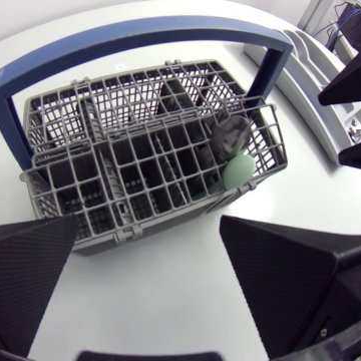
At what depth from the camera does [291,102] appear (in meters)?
0.420

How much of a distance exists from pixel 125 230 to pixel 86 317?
0.518 feet

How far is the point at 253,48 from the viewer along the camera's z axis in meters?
0.422

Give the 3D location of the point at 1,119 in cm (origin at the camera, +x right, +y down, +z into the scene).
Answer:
(-9.1, -3.1, 8.7)

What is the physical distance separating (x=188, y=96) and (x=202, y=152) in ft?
0.189

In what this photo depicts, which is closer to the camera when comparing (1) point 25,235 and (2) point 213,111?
(1) point 25,235

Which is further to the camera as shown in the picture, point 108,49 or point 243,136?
point 243,136

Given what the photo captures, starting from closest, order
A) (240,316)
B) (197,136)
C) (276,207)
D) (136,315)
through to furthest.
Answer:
(197,136) → (136,315) → (240,316) → (276,207)

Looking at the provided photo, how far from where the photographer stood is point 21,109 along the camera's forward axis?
288mm

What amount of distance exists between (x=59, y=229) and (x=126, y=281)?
0.618 ft

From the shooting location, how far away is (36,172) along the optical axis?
0.464 feet

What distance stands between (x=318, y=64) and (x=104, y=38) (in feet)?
2.233

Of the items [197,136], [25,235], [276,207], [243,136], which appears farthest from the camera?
[276,207]

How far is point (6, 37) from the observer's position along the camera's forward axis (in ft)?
1.163

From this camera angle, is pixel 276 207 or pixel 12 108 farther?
pixel 276 207

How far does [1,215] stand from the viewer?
8.99 inches

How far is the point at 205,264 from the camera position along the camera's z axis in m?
0.270

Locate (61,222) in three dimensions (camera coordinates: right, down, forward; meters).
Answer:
(-0.049, 0.018, 0.084)

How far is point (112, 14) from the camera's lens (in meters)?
0.429

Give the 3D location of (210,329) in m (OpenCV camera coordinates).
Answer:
(0.043, 0.186, 0.240)

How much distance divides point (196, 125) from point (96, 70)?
10.22 inches

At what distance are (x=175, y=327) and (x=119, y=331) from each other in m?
0.066

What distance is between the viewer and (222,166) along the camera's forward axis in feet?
0.581
